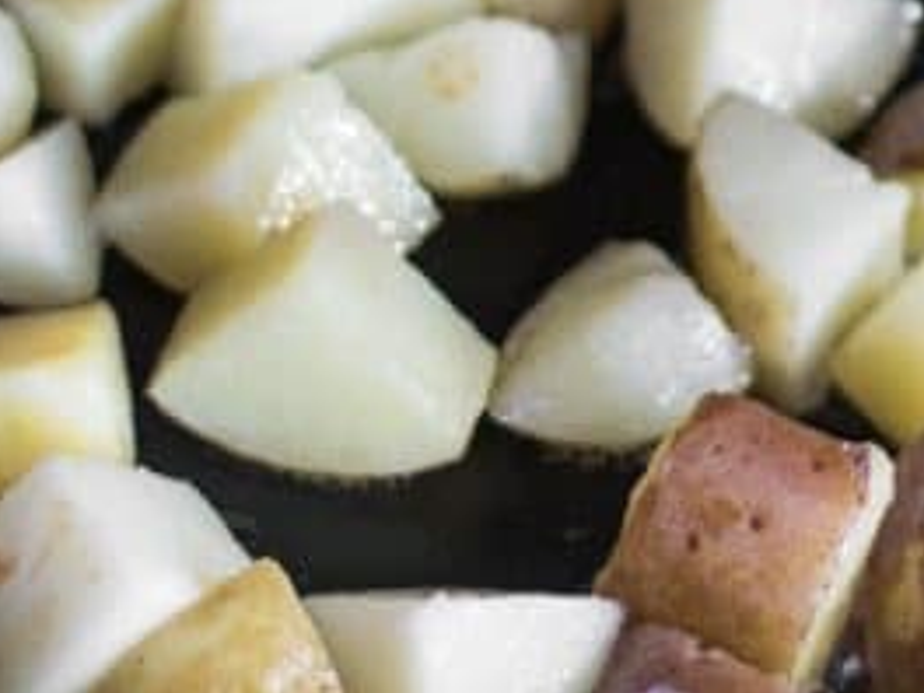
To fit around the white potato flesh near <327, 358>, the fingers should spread 0.039 m.
